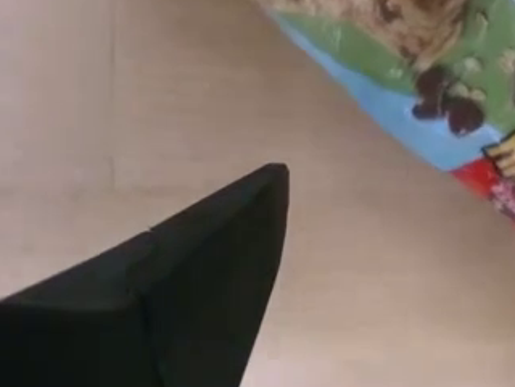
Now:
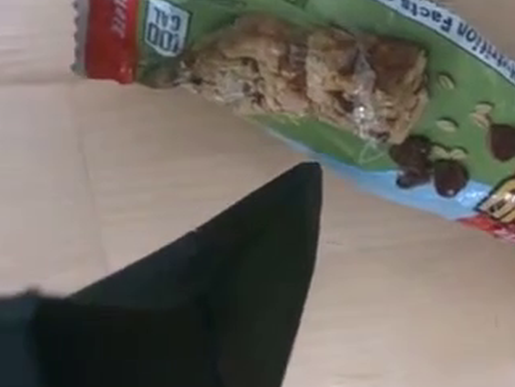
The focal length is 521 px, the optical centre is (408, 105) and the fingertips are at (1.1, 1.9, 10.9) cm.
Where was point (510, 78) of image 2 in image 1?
out of view
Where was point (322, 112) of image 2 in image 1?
[361, 17]
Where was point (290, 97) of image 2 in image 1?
out of view
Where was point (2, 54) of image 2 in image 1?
out of view
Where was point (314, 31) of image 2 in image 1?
out of view
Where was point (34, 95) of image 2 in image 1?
out of view
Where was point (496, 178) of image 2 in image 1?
[510, 125]
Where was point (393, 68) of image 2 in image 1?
out of view
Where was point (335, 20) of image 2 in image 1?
out of view
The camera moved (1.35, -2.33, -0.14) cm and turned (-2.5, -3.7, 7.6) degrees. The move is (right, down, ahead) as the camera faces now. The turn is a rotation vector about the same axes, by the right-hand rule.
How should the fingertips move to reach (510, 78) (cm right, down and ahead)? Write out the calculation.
Match in image 1: out of view, so can't triangulate
Depth ~ 10.7 cm
Right of the camera = (x - centre x) * depth / focal length = (510 - 408) * 10.7 / 521 = 2.1 cm
Down from the camera = (y - centre y) * depth / focal length = (78 - 105) * 10.7 / 521 = -0.6 cm
From the fingertips = (right, down, depth) - fingertips = (2.1, -0.6, 10.7) - (1.1, 1.9, 10.9) = (1.0, -2.5, -0.2) cm
Would closing now pinch that exact spot? no
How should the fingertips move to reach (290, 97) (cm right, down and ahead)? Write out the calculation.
Match in image 1: out of view, so can't triangulate
Depth ~ 9.4 cm
Right of the camera = (x - centre x) * depth / focal length = (290 - 408) * 9.4 / 521 = -2.1 cm
Down from the camera = (y - centre y) * depth / focal length = (97 - 105) * 9.4 / 521 = -0.1 cm
From the fingertips = (right, down, depth) - fingertips = (-2.1, -0.1, 9.4) - (1.1, 1.9, 10.9) = (-3.2, -2.0, -1.5) cm
Would closing now pinch that exact spot? no
